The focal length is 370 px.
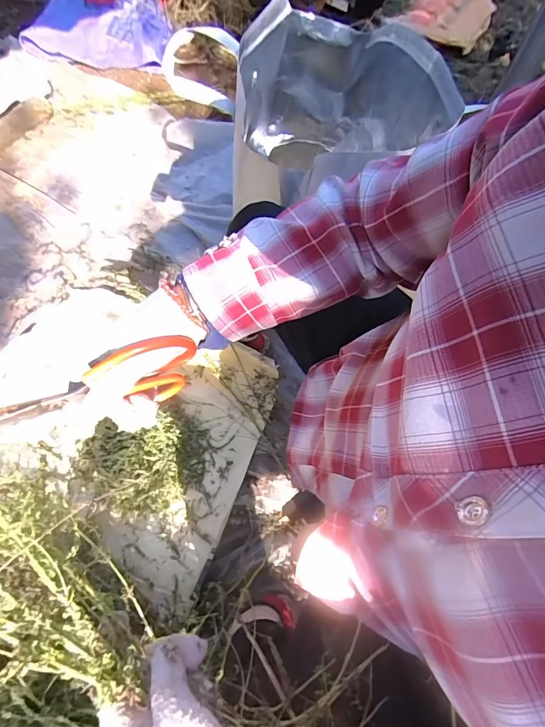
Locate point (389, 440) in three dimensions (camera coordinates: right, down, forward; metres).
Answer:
(0.078, 0.051, 0.244)

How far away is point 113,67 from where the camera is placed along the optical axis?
1271 mm

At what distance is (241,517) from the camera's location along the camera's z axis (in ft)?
2.321

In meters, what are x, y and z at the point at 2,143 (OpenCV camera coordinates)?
(-0.815, -0.663, 1.105)

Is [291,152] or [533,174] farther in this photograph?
[291,152]

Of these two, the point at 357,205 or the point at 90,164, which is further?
the point at 90,164

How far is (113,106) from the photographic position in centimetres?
116.8

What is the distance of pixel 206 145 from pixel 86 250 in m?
0.513

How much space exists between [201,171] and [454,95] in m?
0.729

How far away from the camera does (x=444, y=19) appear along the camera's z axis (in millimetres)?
1666

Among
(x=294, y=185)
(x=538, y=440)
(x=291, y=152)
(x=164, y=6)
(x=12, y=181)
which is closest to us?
(x=538, y=440)

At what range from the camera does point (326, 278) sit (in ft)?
1.072

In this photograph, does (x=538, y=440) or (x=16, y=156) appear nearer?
(x=538, y=440)

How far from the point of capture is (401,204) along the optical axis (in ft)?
0.880

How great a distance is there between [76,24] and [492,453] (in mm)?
1922

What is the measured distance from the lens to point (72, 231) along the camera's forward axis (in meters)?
1.014

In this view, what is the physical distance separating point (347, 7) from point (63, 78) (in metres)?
1.227

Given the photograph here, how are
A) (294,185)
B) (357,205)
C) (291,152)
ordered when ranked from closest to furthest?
(357,205), (294,185), (291,152)

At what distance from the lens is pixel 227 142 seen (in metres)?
1.146

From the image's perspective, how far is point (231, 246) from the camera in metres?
0.332

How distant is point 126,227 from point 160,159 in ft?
0.907

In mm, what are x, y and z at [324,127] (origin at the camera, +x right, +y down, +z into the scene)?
(120, -543, 845)

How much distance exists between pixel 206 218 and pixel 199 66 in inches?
30.34
